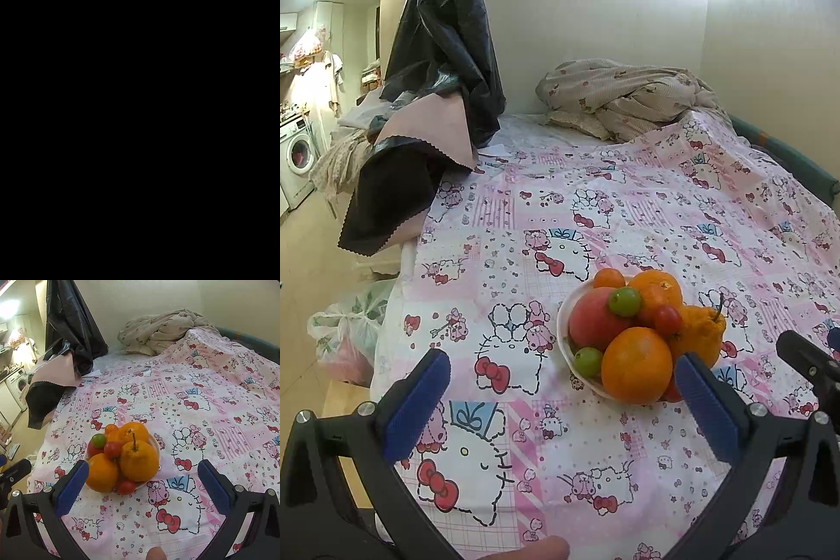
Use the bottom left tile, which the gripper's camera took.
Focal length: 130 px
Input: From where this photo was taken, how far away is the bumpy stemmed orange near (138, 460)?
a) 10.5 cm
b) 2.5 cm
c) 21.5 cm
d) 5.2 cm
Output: c
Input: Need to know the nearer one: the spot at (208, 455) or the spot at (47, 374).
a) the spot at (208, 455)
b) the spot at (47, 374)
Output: a
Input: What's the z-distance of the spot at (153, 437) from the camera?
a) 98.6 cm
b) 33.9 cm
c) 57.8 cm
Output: b
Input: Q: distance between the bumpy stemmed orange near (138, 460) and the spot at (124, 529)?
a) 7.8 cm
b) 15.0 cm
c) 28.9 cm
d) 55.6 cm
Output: b
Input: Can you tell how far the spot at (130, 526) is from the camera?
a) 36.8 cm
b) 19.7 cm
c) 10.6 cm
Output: b
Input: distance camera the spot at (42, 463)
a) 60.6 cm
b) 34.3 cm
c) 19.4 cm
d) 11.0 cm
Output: b
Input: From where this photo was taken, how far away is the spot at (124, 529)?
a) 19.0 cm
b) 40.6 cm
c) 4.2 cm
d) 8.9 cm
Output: a
